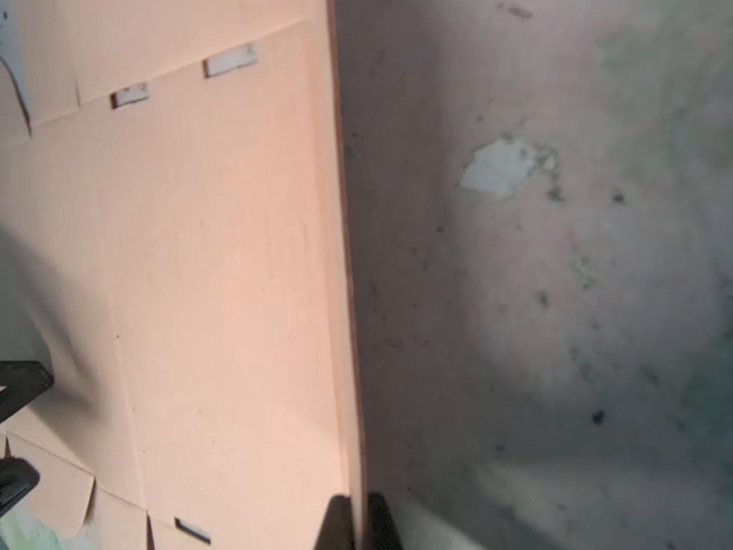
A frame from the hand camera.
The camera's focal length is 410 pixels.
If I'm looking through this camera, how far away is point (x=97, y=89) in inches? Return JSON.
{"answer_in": 5.1}
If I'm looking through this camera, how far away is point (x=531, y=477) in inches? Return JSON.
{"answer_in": 3.5}
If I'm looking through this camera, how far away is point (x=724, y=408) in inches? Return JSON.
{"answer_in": 2.8}
